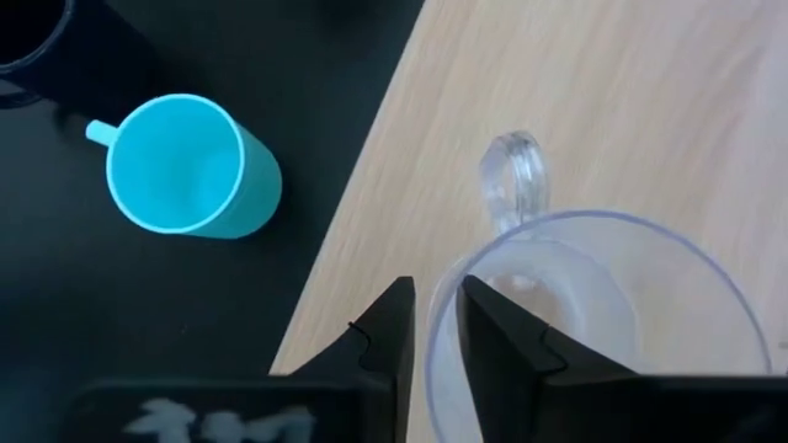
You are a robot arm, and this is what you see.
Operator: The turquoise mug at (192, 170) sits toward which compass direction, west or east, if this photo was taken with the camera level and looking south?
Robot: East.
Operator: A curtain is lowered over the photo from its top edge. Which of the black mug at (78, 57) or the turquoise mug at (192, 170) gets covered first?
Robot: The black mug.
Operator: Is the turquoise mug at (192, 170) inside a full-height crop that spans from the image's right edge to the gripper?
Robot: No.
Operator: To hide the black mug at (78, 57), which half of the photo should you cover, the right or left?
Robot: Left.
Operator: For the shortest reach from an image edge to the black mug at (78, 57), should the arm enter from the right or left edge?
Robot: Left.
